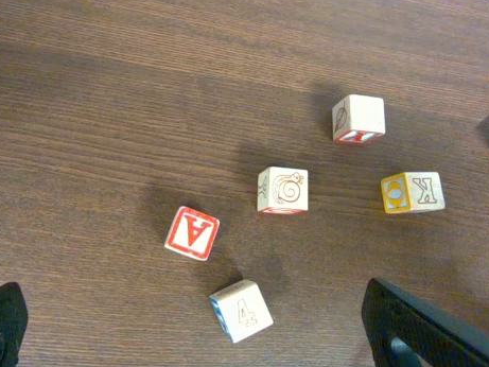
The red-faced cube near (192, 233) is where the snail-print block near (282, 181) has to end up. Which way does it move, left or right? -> Left
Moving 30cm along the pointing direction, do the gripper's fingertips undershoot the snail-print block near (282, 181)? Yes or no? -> No
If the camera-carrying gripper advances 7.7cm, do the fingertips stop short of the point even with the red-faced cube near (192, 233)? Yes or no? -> Yes
